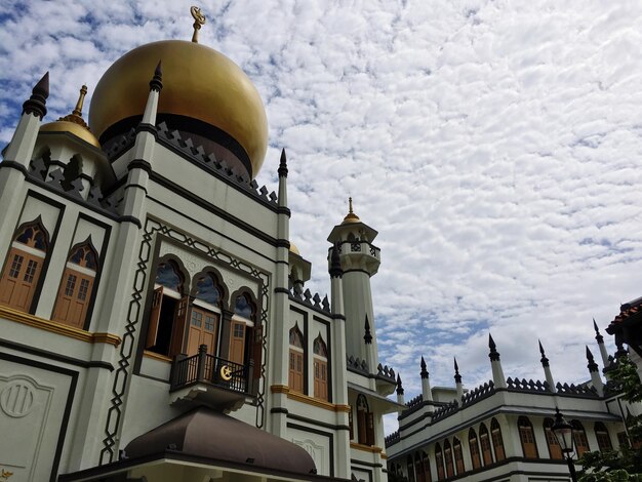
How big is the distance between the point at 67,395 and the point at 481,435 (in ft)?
70.0

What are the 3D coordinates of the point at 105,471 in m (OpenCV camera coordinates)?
(-3.61, 3.85, 9.10)

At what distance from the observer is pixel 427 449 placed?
30141mm

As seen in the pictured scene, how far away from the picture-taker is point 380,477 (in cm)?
1836

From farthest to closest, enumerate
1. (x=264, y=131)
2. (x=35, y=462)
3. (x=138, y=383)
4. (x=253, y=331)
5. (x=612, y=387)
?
(x=612, y=387), (x=264, y=131), (x=253, y=331), (x=138, y=383), (x=35, y=462)

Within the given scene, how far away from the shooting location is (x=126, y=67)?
17.1 meters

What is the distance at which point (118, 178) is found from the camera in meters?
13.6

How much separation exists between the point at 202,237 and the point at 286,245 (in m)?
3.02

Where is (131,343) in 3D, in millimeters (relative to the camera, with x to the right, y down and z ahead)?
(-3998, 2156, 11508)

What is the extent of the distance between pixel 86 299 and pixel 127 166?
375 centimetres

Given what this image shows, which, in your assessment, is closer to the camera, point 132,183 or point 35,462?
point 35,462

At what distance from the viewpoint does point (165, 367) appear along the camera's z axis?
12086 mm

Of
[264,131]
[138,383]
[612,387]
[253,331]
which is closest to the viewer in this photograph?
[138,383]

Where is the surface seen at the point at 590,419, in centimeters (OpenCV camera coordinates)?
(1230, 817, 2488)

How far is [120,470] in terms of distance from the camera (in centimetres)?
905

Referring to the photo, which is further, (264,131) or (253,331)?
(264,131)

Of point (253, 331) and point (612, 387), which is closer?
point (253, 331)

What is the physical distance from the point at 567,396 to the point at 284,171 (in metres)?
18.0

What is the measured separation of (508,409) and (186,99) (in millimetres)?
18843

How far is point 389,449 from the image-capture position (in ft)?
110

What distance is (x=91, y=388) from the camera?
33.6 feet

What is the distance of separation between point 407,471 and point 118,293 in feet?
83.2

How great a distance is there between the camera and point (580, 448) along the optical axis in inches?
971
